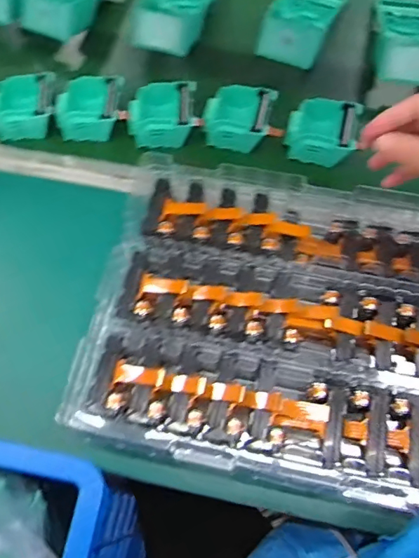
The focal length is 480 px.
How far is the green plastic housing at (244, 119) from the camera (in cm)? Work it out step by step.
Endpoints: (202, 115), (269, 115)
Actual size ≈ 8.5 cm
Size in pixels = 269 − 202 = 67 px
Depth = focal length × actual size ÷ size in pixels = 480 × 8.5 ÷ 67 = 60.9 cm
